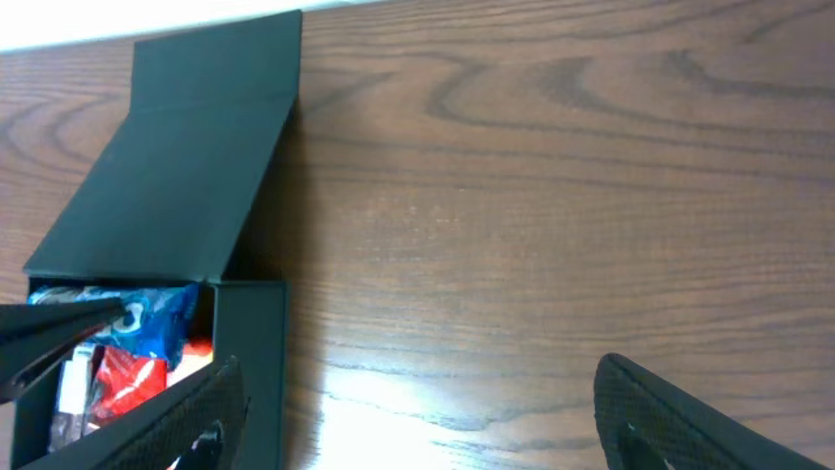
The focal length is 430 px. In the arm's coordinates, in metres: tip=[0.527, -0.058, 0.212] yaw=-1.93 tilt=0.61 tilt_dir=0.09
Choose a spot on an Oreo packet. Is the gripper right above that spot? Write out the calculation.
Oreo packet: pixel (146, 333)
Going straight down, the gripper lands at: (505, 315)
Offset right in the image ≈ -0.221 m
Offset up in the image ≈ -0.011 m
Image right, in the arm's axes = (cos(yaw), sin(yaw)) = (cos(-1.93), sin(-1.93)) = (-0.352, -0.936)
Image up, in the arm's axes = (-sin(yaw), cos(yaw)) = (0.936, -0.352)
Move = offset right · image right + offset up · image up = -0.221 · (-0.352, -0.936) + (-0.011) · (0.936, -0.352) = (0.067, 0.211) m
New position = tip + move = (0.527, -0.058) + (0.067, 0.211) = (0.594, 0.153) m
Length of the move = √(0.067² + 0.211²) = 0.221 m
Lined up (within 0.02 m)? 0.221 ≥ 0.02, so no
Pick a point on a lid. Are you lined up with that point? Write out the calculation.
Lid: pixel (149, 223)
Going straight down, the gripper lands at: (505, 315)
Offset right in the image ≈ -0.268 m
Offset up in the image ≈ 0.068 m
Image right, in the arm's axes = (cos(yaw), sin(yaw)) = (cos(-1.93), sin(-1.93)) = (-0.352, -0.936)
Image up, in the arm's axes = (-sin(yaw), cos(yaw)) = (0.936, -0.352)
Move = offset right · image right + offset up · image up = -0.268 · (-0.352, -0.936) + 0.068 · (0.936, -0.352) = (0.158, 0.227) m
New position = tip + move = (0.527, -0.058) + (0.158, 0.227) = (0.685, 0.169) m
Length of the move = √(0.158² + 0.227²) = 0.277 m
Lined up (within 0.02 m)? 0.277 ≥ 0.02, so no
